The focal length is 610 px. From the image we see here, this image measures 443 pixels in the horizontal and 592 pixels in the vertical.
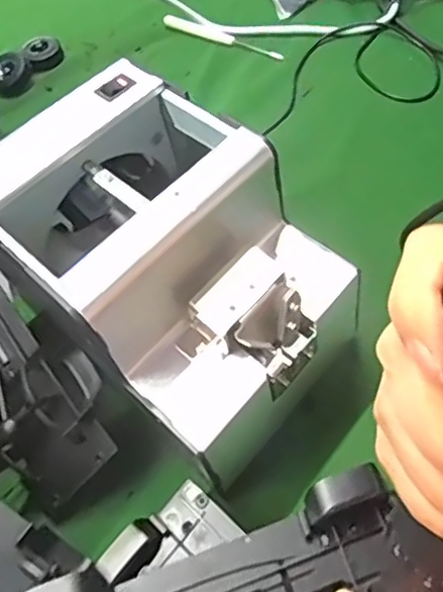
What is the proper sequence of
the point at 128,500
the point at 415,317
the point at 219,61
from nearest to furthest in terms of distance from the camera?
the point at 415,317, the point at 128,500, the point at 219,61

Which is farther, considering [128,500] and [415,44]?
[415,44]

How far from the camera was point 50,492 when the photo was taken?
0.365m

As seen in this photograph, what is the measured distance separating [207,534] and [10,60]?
0.447 metres

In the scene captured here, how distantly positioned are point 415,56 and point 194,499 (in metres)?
0.413

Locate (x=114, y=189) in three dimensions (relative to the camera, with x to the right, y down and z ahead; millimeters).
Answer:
(-55, -57, 321)

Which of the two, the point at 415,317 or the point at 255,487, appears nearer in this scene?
the point at 415,317

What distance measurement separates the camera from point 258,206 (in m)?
0.347

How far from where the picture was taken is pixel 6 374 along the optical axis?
355 mm

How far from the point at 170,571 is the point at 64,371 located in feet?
0.379

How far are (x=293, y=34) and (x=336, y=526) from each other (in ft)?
1.444

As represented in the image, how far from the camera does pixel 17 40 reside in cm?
60.2

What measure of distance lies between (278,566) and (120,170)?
0.745ft

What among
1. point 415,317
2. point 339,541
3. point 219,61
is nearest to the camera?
point 415,317

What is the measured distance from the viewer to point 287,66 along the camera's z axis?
0.539 meters

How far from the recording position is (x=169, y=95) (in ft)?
1.102

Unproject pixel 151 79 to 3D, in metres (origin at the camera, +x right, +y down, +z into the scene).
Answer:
(-0.040, -0.123, 0.335)

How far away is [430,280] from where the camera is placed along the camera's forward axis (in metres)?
0.161

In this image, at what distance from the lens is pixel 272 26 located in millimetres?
562

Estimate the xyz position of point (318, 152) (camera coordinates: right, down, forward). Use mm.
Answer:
(82, -122, 499)

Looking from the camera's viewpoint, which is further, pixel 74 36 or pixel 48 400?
pixel 74 36

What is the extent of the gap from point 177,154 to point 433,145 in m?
0.211

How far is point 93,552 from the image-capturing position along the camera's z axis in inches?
14.47
